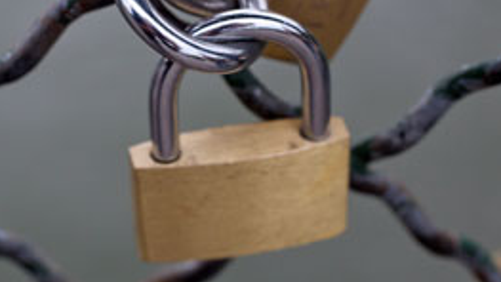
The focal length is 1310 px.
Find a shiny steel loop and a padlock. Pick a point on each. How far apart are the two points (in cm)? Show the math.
Shiny steel loop: pixel (233, 35), depth ≈ 22.6 cm
Padlock: pixel (242, 162), depth ≈ 25.1 cm
Difference in the image plane ≈ 2.5 cm
Depth difference = 25.1 - 22.6 = 2.5 cm
Total distance = √(difference in the image plane² + depth difference²) = √(2.5² + 2.5²) = 3.5 cm
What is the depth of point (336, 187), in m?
0.26
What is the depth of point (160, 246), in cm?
25.6
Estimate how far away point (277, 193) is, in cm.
25.3
